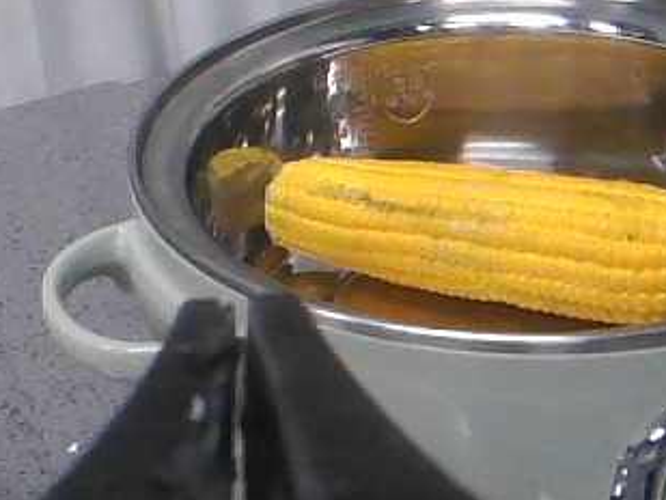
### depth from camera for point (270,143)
approx. 41.8 cm

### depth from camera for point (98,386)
approx. 45.7 cm

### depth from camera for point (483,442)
approx. 26.5 cm

